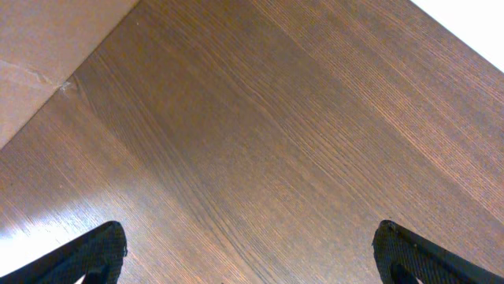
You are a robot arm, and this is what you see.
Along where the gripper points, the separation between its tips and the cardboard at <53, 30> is 29 centimetres.
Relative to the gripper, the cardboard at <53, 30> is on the left.
